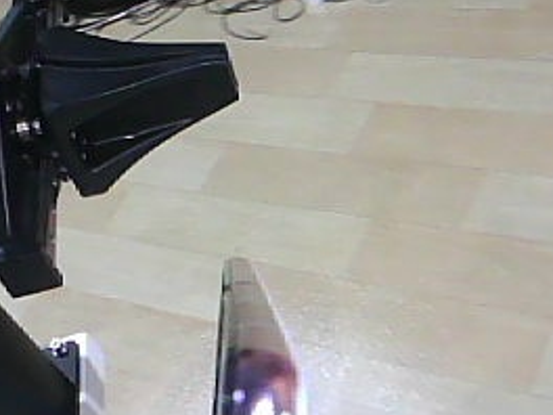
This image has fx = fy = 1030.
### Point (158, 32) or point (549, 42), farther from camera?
point (158, 32)

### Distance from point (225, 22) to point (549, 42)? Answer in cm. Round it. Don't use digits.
sixty-nine centimetres

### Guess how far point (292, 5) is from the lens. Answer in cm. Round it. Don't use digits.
two hundred fourteen centimetres

